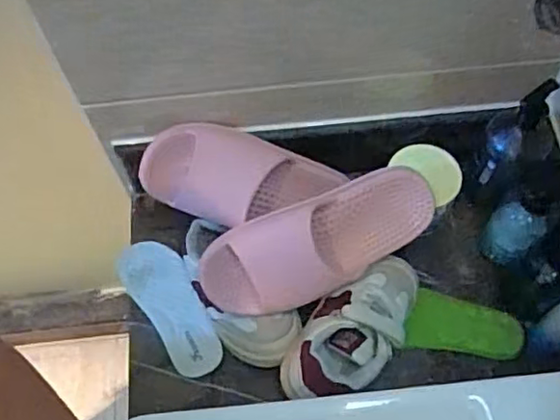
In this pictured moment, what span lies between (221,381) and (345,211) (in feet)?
0.744

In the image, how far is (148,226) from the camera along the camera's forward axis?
76.1 centimetres

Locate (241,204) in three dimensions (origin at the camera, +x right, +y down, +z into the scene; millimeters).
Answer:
(-42, -6, 673)

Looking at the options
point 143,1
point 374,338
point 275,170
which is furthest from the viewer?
point 275,170

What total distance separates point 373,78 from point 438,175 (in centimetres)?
12.4

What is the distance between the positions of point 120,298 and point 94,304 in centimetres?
5.1

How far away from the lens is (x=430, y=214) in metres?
0.626

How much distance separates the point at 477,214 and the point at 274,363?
0.909 ft

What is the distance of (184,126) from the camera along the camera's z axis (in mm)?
658

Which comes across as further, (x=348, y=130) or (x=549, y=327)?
(x=348, y=130)

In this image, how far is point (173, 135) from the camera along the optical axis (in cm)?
65.8

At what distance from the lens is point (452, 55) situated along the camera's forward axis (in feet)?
1.980

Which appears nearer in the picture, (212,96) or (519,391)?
(519,391)

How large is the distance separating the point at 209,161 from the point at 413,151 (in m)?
0.223

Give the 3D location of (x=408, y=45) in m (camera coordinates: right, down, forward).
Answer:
(0.123, -0.158, 0.592)

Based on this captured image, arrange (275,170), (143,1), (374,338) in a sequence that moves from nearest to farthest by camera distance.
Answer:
(143,1) < (374,338) < (275,170)

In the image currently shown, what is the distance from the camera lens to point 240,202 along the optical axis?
67.2 cm

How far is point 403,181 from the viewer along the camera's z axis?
0.622 metres

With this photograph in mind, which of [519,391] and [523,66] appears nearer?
[519,391]

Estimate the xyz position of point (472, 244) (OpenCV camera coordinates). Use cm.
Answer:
(21.7, 3.9, 69.4)

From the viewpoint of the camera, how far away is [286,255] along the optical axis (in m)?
0.617

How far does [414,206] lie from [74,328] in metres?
0.858

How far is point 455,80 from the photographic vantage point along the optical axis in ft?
2.074
